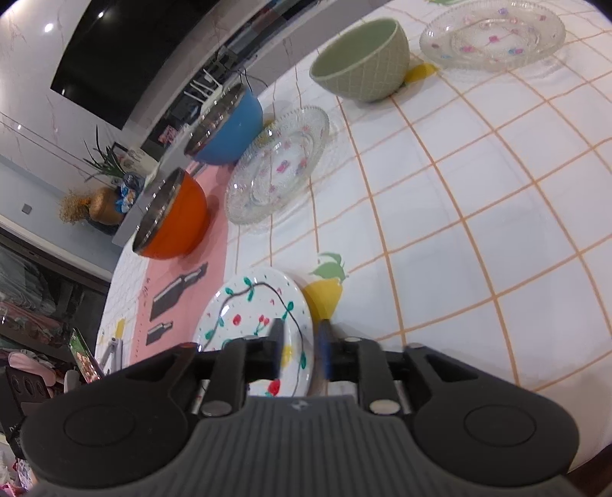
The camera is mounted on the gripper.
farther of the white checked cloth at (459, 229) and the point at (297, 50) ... The point at (297, 50).
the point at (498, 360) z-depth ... 4.1 inches.
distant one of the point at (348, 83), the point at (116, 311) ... The point at (116, 311).
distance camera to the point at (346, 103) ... 10.7 inches.
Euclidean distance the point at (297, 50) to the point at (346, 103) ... 49.0 inches.
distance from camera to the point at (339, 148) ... 9.7 inches.
